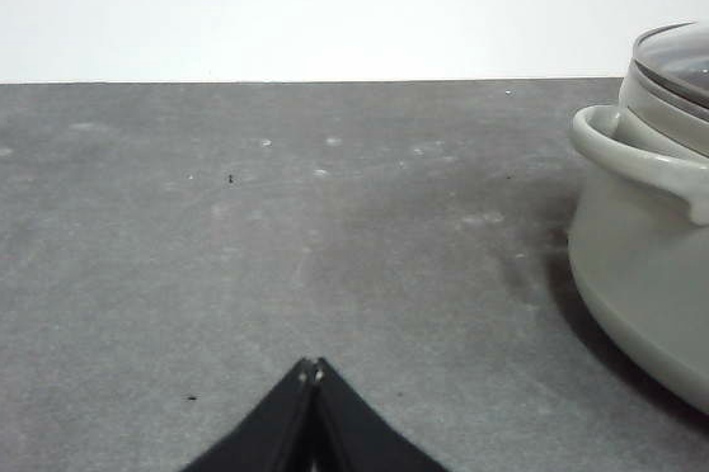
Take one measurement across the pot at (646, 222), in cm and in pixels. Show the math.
Real size ≈ 17.5 cm
Edge pixels: (638, 37), (638, 366)
Apparent size = 366 - 37 = 329 px
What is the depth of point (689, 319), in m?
0.24
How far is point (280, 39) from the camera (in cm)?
70.7
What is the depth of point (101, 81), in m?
0.72
